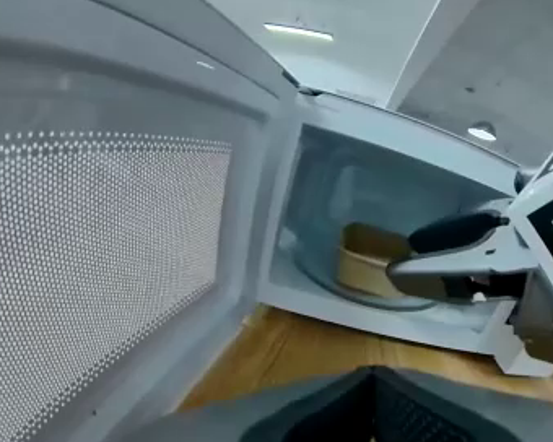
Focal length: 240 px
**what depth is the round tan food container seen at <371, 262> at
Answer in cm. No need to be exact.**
26 centimeters

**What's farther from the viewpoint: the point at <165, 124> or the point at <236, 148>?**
The point at <236, 148>

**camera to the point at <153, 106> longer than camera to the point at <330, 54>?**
No

